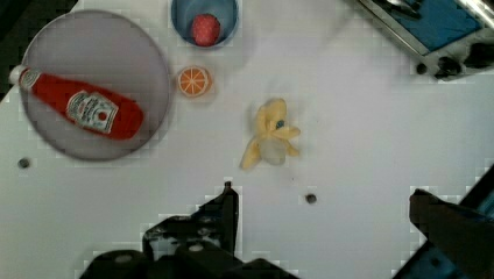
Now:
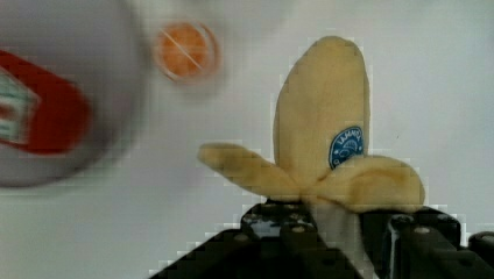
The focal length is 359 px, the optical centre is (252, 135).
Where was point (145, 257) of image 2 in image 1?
hidden
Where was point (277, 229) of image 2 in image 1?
on the gripper
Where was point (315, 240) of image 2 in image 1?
on the gripper
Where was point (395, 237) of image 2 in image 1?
on the gripper
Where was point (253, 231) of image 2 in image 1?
on the gripper
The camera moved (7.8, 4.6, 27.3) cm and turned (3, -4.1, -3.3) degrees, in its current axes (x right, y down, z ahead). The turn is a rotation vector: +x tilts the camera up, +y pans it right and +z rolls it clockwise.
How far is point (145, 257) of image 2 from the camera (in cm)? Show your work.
Match in image 1: hidden, so can't triangulate
Estimated depth ≈ 33.9 cm
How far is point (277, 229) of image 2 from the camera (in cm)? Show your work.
Match in image 1: it moves with the camera, so can't triangulate
Estimated depth ≈ 11.8 cm
